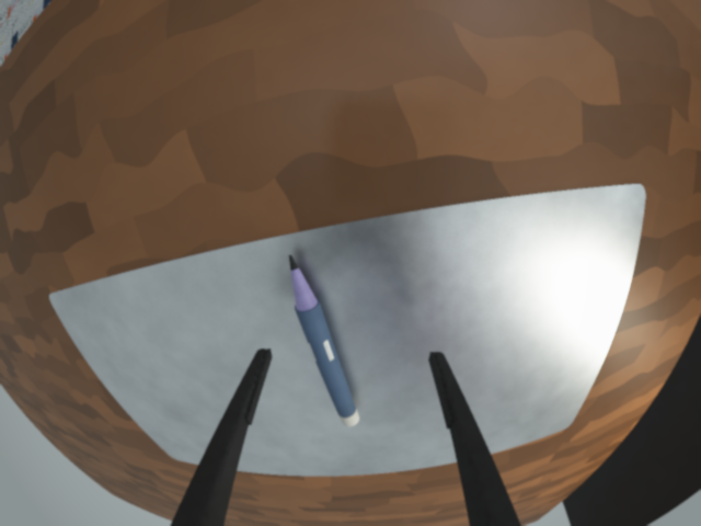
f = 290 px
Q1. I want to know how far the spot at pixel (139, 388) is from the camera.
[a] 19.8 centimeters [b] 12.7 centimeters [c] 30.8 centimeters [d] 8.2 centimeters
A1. a

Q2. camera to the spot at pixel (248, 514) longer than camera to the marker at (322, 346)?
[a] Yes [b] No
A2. a

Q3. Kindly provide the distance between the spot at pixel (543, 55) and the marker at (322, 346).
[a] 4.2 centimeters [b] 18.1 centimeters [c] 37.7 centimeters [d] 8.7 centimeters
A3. b

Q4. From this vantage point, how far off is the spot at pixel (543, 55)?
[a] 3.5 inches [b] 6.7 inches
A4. a

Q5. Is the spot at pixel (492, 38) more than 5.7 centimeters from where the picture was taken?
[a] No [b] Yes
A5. b

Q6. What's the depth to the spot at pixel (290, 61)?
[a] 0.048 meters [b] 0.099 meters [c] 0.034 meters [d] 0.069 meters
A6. b

